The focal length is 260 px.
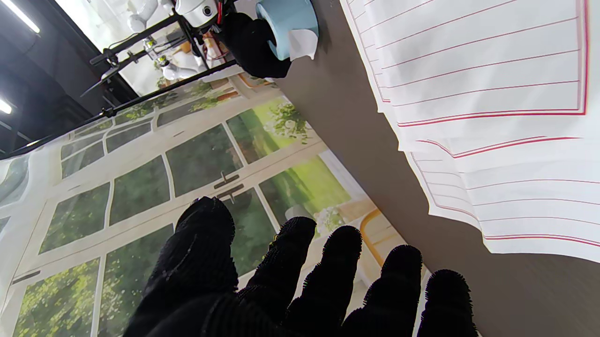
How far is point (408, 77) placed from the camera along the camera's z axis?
203 millimetres

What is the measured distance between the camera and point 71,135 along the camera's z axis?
0.954 m

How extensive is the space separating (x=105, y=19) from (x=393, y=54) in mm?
3707

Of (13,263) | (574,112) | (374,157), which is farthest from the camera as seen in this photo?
(13,263)

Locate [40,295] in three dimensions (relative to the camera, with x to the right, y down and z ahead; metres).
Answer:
(-0.556, 0.255, 0.552)

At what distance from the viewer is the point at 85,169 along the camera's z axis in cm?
80.7

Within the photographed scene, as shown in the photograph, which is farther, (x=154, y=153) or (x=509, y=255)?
(x=154, y=153)

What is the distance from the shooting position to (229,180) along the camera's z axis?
2.147 feet

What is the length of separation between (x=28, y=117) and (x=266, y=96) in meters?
3.437

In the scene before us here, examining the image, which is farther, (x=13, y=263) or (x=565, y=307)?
(x=13, y=263)

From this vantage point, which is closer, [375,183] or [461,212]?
[461,212]

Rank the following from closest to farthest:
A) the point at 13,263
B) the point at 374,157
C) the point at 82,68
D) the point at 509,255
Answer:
1. the point at 509,255
2. the point at 374,157
3. the point at 13,263
4. the point at 82,68

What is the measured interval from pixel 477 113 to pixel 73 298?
0.753 metres

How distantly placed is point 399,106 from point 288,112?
23.28 inches

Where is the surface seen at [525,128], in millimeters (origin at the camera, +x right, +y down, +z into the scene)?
(155, -34, 169)

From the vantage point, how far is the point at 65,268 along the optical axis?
1.916 ft

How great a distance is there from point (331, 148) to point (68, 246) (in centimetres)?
69.5

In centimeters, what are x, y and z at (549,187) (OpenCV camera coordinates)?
(18.0, 0.6, 17.8)

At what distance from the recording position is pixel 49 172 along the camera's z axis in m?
0.840

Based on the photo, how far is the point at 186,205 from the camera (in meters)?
0.631

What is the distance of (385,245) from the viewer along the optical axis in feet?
1.647

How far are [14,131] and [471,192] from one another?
3.943m

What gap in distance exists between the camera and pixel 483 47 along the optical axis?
162mm
